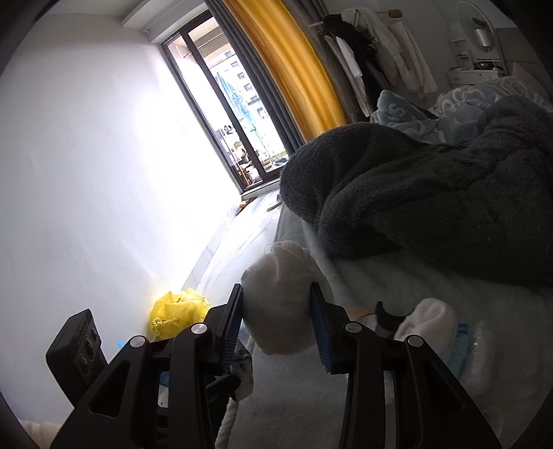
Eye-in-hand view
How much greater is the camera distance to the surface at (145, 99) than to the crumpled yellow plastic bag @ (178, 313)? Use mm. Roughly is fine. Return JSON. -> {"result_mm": 329}
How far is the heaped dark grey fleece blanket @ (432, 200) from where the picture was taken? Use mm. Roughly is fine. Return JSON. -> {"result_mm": 199}
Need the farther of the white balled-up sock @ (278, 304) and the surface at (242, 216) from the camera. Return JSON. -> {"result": "surface at (242, 216)"}
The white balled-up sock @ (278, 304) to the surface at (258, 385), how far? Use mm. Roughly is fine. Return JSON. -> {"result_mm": 163}
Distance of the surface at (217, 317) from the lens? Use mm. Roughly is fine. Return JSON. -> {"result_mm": 88}
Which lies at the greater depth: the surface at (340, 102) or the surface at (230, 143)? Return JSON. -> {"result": "surface at (230, 143)"}
